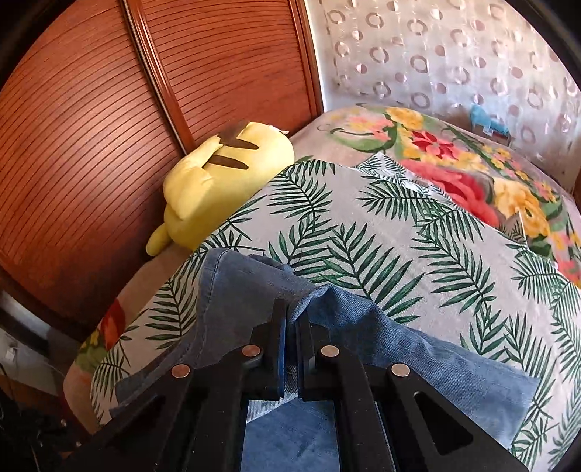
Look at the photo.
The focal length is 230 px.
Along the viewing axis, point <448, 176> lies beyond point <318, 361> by 0.588 metres.
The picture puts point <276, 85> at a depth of 0.764 metres.
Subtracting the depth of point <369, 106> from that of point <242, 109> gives -0.345 metres.
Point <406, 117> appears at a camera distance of 0.914 metres.
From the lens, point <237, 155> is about 0.504 metres away.
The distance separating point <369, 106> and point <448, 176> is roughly 0.613 metres.
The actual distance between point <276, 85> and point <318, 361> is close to 0.937 metres.
